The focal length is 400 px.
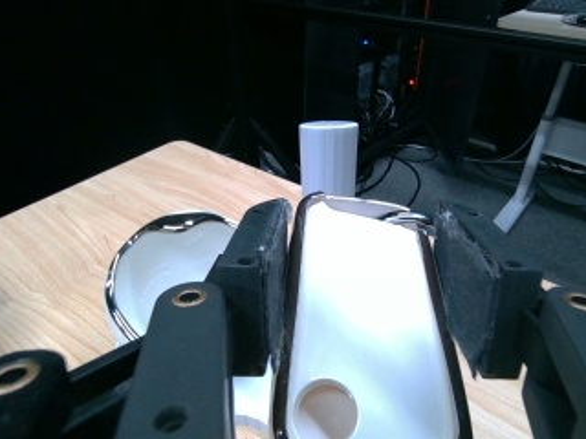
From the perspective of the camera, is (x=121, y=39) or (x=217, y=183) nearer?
(x=217, y=183)

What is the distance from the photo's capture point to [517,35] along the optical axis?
0.853 meters

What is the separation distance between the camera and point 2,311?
43.4 centimetres

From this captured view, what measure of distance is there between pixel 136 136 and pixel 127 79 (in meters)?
0.164

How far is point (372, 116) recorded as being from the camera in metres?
1.807

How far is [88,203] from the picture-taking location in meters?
0.585

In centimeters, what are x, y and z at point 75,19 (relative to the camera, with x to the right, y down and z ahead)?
(-51.5, -48.0, 99.4)

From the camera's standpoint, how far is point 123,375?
0.070m

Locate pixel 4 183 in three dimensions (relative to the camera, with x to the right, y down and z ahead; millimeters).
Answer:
(-689, -86, 1016)

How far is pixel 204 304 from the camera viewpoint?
0.069 m

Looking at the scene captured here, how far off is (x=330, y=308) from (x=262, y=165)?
165.4 centimetres

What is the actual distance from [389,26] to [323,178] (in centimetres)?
105.6

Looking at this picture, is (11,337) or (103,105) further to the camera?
(103,105)

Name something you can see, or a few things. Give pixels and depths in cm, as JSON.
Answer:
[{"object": "post", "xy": [328, 156], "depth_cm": 13.3}, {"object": "bowl", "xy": [165, 266], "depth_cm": 34.9}, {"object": "flat white chrome-edged handle", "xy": [358, 311], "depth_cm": 7.9}]

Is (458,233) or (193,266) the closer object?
(458,233)

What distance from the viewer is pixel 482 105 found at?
187.1 centimetres

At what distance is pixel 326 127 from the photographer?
128 mm

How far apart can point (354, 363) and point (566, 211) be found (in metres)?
1.837
